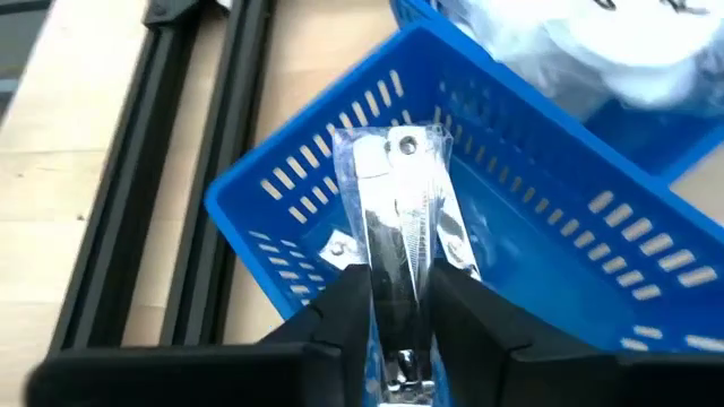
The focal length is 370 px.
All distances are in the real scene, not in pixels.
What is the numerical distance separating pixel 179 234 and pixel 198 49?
128mm

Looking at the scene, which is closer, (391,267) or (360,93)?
(391,267)

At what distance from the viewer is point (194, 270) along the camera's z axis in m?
0.173

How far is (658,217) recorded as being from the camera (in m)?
0.113

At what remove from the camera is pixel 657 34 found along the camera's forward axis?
12.1cm

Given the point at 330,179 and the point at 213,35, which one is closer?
the point at 330,179

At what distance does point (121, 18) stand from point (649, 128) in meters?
0.336

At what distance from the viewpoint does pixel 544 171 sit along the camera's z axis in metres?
0.141

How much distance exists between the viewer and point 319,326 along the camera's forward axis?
65 millimetres

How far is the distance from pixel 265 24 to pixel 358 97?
12.1cm

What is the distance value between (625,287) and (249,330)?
0.165 m

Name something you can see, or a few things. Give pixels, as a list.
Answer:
- clear wrapper (397, 200)

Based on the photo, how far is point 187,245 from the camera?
17.4cm

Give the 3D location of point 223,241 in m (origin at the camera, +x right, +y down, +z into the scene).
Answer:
(-0.069, 0.016, 0.178)

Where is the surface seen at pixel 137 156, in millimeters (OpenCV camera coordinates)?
(-123, -28, 196)

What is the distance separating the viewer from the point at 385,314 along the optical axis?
9.7 cm

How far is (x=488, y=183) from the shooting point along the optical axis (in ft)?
0.578

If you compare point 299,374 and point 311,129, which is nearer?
point 299,374
